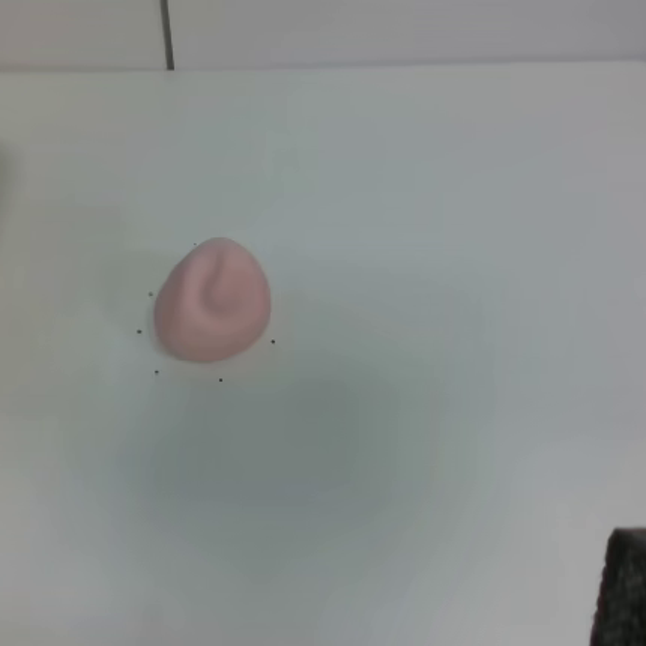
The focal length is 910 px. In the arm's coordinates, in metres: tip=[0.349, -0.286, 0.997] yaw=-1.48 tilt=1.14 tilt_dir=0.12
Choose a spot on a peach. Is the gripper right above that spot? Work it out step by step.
Peach: pixel (211, 301)
Where the gripper would land: below the picture
Error right in the picture ~ -0.014 m
Error up in the picture ~ 0.289 m
Picture right, in the arm's axes = (cos(yaw), sin(yaw)) = (cos(-1.48), sin(-1.48)) = (0.091, -0.996)
Picture up, in the arm's axes = (-sin(yaw), cos(yaw)) = (0.996, 0.091)
Move = error right * picture right + error up * picture up = -0.014 * (0.091, -0.996) + 0.289 * (0.996, 0.091) = (0.287, 0.040) m
New position = tip + move = (0.349, -0.286) + (0.287, 0.040) = (0.636, -0.246) m
Distance to move = sqrt(0.287**2 + 0.040**2) = 0.290 m
Lined up (within 0.02 m)? 0.290 >= 0.02, so no
